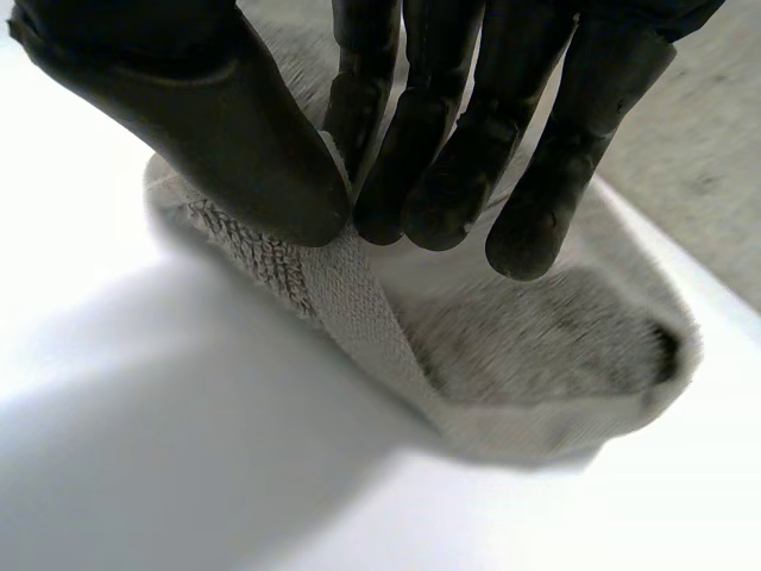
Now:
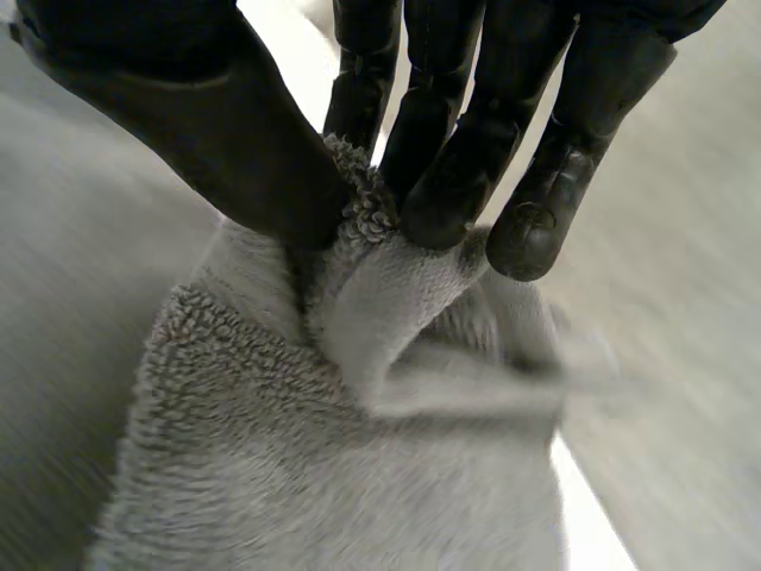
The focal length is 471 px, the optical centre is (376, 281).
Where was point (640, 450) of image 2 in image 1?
[738, 212]
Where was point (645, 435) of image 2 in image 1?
[740, 197]
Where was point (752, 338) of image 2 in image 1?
out of view
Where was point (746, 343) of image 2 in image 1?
out of view
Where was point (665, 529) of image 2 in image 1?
out of view
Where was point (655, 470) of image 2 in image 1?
[758, 224]
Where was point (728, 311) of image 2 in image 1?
out of view
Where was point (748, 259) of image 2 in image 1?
out of view
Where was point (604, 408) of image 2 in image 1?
[694, 188]
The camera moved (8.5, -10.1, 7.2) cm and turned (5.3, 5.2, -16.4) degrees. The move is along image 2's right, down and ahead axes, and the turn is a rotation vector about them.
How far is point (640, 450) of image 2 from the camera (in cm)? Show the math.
In image 1: (738, 212)
Lens distortion: small
Corrected for the turn = (738, 212) rotated by (-5.3, -5.2, 16.4) degrees = (673, 351)
Disparity in y = 351 − 450 = -99 px
Pixels from centre = 351 − 281 = 70 px
Depth = (focal length × move down − pixels from centre × move ahead) ÷ disparity = (471 × (-10.1) − 70 × 7.2) ÷ (-99) = (-4757.1 − 504) ÷ (-99) = -5261.1 ÷ (-99) = 53.1 cm
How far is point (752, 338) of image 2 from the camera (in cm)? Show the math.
In image 1: out of view, so can't triangulate
Depth by eye ≈ 47.3 cm
